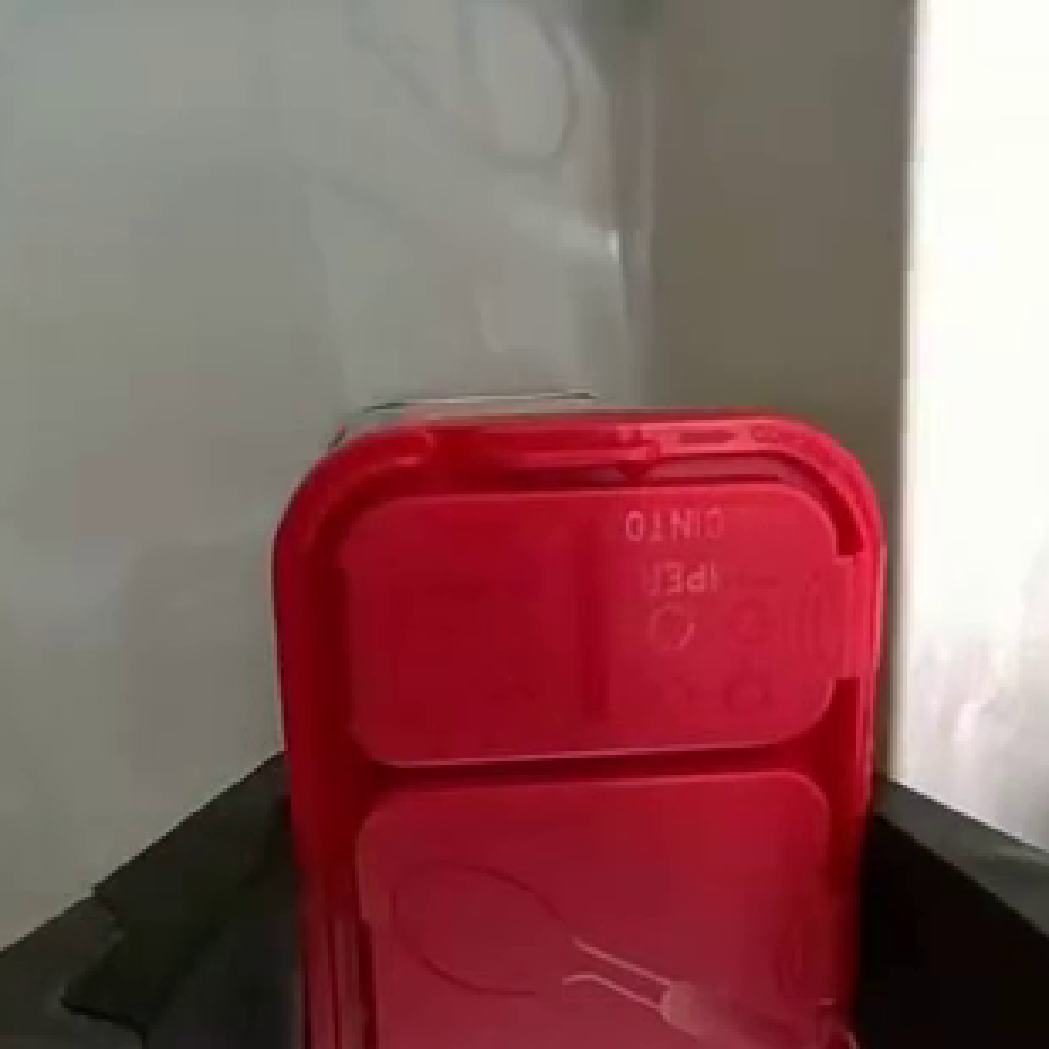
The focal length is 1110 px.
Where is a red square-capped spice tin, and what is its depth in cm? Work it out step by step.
Location: (576, 587)
Edges: (292, 801), (867, 801)
Apparent size = 867 - 292 = 575 px
Real size ≈ 4.7 cm
Distance from the camera = focal length × real size / apparent size = 1110 × 4.7 / 575 = 9.1 cm
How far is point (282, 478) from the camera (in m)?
0.178
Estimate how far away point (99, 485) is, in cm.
17.7
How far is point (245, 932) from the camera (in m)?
0.078
